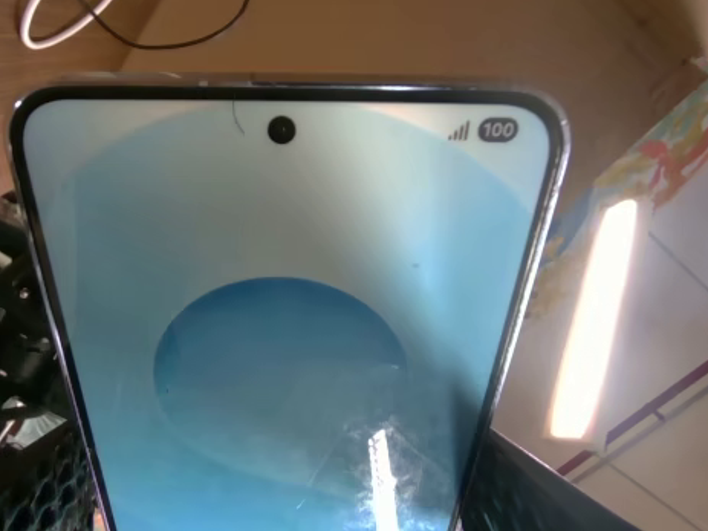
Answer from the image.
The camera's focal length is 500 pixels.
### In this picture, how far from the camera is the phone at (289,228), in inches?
~2.8 inches

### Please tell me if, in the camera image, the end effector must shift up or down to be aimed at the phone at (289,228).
up

